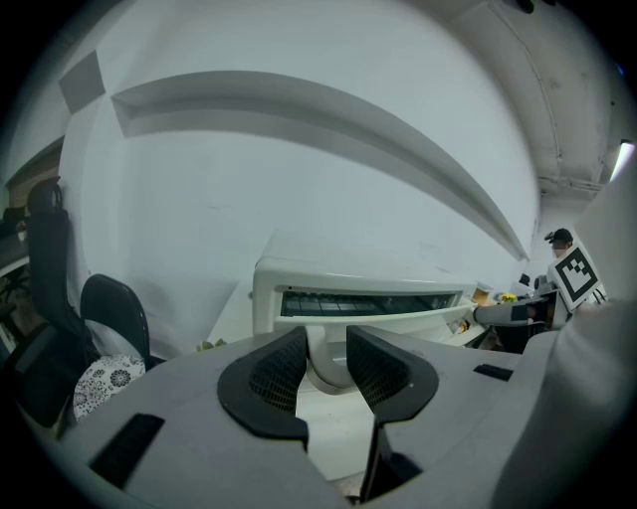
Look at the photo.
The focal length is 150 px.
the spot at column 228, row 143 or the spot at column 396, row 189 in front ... the spot at column 228, row 143
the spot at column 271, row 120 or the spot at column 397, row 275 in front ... the spot at column 397, row 275
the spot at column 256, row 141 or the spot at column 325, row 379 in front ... the spot at column 325, row 379
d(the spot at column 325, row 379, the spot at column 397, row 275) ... 5.4 inches
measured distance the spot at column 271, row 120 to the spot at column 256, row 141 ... 4.0 inches
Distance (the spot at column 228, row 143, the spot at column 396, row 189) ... 28.5 inches
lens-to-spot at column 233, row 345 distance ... 2.8 inches
